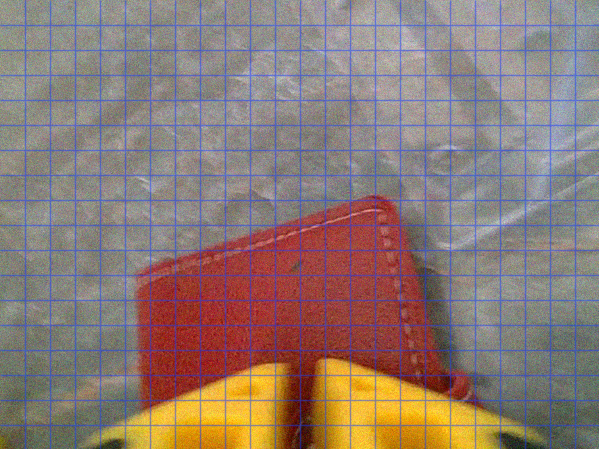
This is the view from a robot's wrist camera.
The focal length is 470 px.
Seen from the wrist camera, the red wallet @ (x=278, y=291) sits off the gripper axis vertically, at 0.01 metres up.
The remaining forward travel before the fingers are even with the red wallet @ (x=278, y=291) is 0.02 metres.
